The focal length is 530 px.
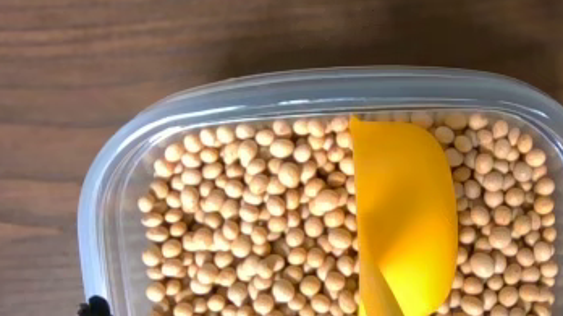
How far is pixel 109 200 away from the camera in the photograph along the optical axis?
6.67 inches

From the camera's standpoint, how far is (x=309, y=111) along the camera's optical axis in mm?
156

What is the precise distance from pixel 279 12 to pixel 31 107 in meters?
0.115

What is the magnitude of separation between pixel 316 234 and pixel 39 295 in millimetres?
152

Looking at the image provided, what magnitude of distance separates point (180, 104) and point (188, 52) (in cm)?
7.5

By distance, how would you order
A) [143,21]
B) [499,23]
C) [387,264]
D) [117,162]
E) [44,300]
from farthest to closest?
[44,300] → [143,21] → [499,23] → [117,162] → [387,264]

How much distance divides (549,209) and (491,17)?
0.088m

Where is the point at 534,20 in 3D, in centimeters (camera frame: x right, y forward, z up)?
(10.3, 20.0, 5.6)

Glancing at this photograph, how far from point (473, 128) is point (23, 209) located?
200 mm

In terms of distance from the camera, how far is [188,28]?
228 millimetres

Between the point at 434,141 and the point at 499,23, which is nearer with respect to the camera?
the point at 434,141

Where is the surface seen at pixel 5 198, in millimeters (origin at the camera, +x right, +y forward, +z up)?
(-120, 255, -18)

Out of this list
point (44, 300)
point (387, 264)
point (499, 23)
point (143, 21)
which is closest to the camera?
point (387, 264)

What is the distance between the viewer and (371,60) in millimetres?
215

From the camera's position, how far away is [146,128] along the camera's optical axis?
0.530 feet

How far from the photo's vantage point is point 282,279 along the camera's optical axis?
17.6 centimetres

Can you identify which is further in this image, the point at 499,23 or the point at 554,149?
the point at 499,23

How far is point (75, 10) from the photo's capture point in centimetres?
23.6

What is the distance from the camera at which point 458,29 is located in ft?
0.678

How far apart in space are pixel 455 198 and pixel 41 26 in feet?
0.619

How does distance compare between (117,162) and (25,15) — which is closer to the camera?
(117,162)

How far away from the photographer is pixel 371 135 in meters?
0.154

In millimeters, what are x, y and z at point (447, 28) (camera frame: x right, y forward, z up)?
(68, 207, 53)
